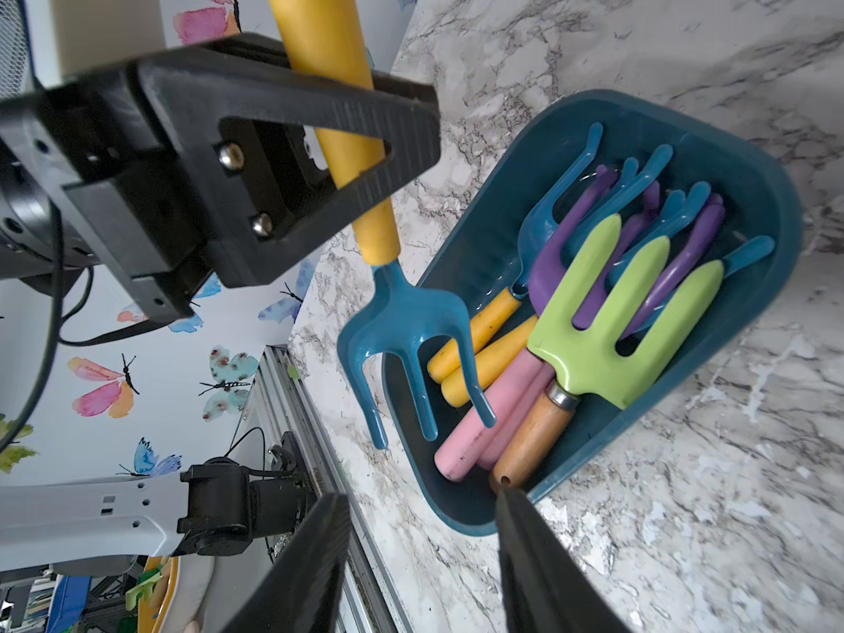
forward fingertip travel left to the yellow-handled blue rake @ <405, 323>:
7.3 centimeters
